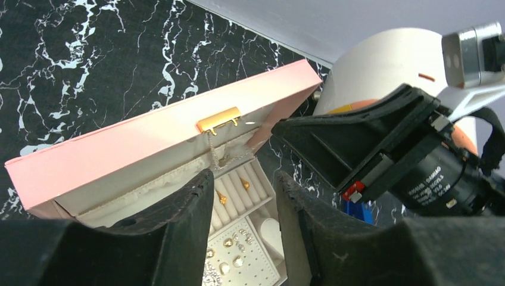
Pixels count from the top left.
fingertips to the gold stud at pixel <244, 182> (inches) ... 8.8
